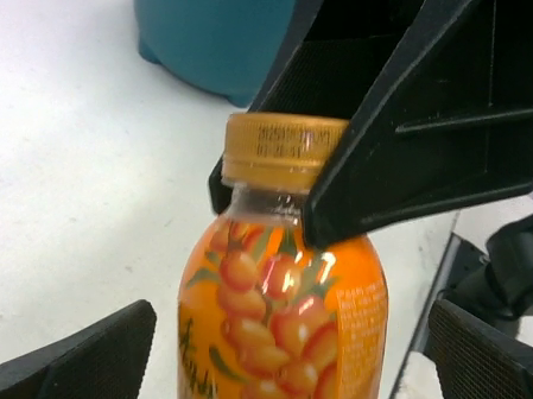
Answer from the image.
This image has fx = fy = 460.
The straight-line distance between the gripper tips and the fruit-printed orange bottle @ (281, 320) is 4.0 cm.
